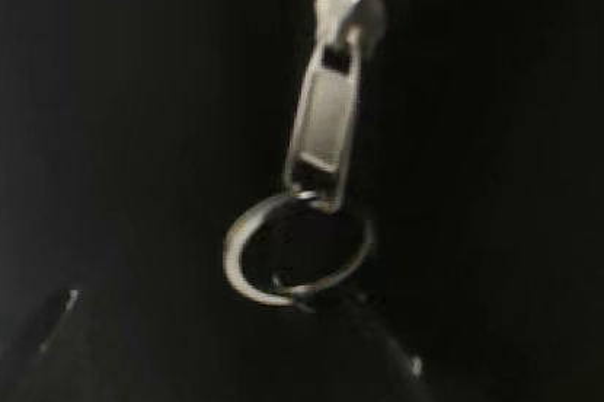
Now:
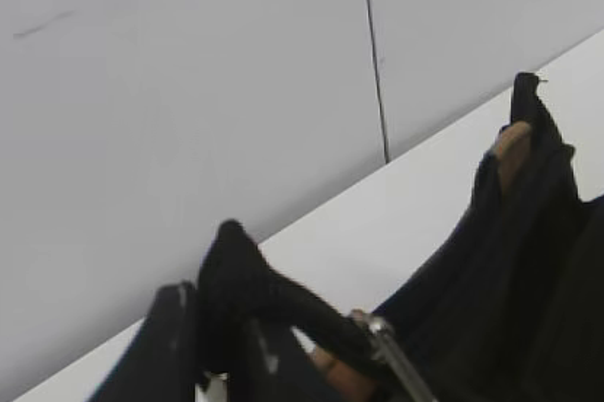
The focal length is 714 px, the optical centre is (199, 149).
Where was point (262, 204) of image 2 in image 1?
out of view
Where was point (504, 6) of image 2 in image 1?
out of view
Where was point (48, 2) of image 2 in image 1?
out of view
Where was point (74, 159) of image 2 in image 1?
out of view
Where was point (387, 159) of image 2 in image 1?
out of view
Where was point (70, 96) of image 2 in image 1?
out of view
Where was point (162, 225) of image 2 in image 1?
out of view
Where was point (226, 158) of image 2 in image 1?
out of view
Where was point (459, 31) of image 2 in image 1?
out of view
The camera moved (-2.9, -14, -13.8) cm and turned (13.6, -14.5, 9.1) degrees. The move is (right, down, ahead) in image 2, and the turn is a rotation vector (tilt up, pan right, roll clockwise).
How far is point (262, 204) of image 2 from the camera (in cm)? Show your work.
In image 1: out of view, so can't triangulate
Depth by eye ≈ 58.6 cm
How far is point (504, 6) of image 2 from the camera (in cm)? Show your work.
In image 1: out of view, so can't triangulate
Depth by eye ≈ 65.0 cm
